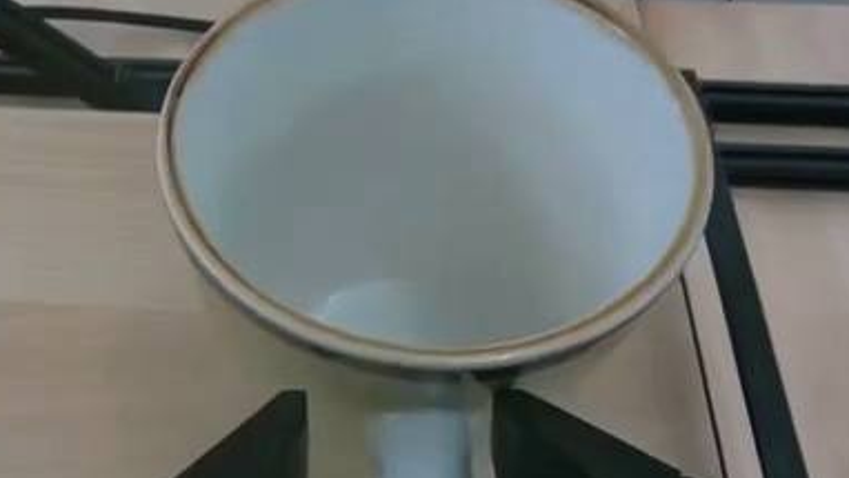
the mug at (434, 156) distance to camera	6 in.
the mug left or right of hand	Right.
